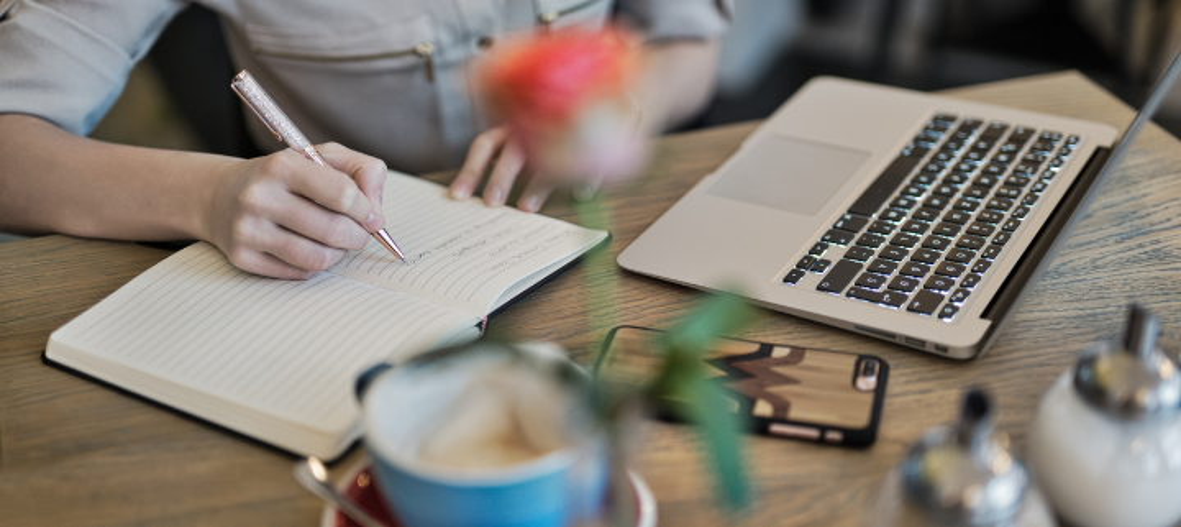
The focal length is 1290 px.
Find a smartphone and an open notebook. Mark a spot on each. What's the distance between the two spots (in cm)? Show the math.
Smartphone: at (771, 384), depth ≈ 63.6 cm
Open notebook: at (312, 320), depth ≈ 69.0 cm
Offset across the image ≈ 24.0 cm
Depth offset = 69.0 − 63.6 = 5.4 cm
Straight-line distance = √(offset across the image² + depth offset²) = √(24.0² + 5.4²) = 24.6 cm
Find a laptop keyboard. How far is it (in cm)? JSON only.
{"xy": [937, 215], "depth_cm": 77.3}
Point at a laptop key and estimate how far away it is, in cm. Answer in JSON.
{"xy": [884, 186], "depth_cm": 81.7}
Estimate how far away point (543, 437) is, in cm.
53.3
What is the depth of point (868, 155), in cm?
86.2
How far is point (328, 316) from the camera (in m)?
0.693
